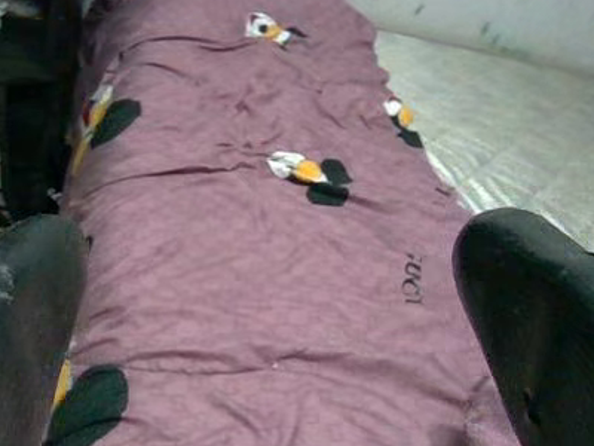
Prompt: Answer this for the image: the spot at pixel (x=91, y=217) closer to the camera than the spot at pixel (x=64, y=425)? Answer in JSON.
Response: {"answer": false}

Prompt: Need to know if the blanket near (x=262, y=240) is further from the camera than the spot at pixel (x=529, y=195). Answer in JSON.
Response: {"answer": false}

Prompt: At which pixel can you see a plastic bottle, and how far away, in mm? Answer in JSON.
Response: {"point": null, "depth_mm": null}

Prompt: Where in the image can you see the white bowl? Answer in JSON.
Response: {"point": null}

